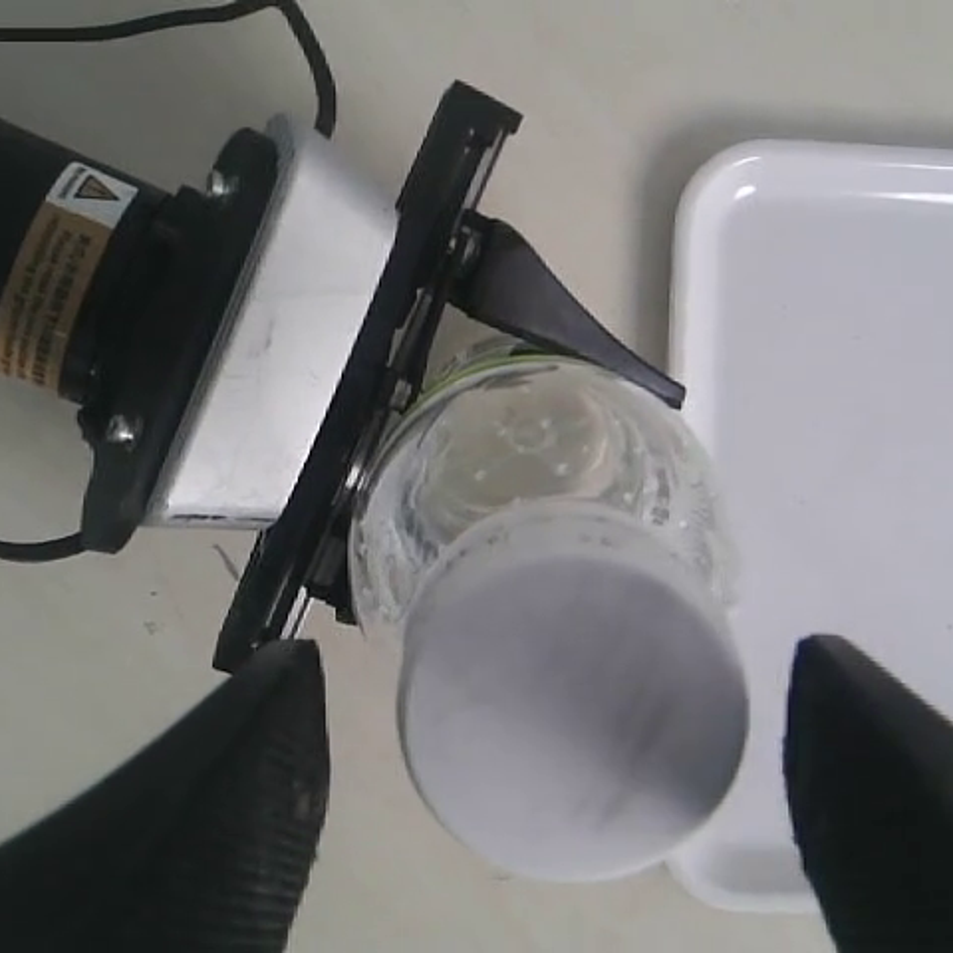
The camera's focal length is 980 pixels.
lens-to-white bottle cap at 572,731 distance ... 4.2 inches
